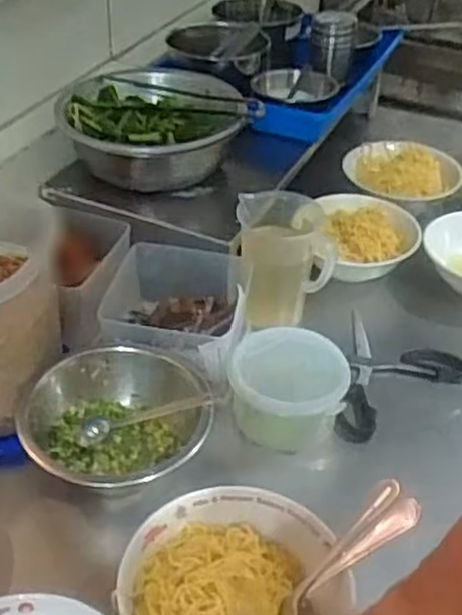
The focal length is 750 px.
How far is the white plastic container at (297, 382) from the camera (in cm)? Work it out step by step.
Opposite edges: (289, 326), (289, 453)
Physical size ≈ 12.4 cm
Size in pixels = 453 − 326 = 127 px
Depth = focal length × physical size / size in pixels = 750 × 12.4 / 127 = 73.2 cm
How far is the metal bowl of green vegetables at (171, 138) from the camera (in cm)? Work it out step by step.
Opposite edges: (60, 98), (261, 111)
Physical size ≈ 24.6 cm
Size in pixels = √((261 − 60)² + (111 − 98)²) = 201 px
Depth = focal length × physical size / size in pixels = 750 × 24.6 / 201 = 91.8 cm
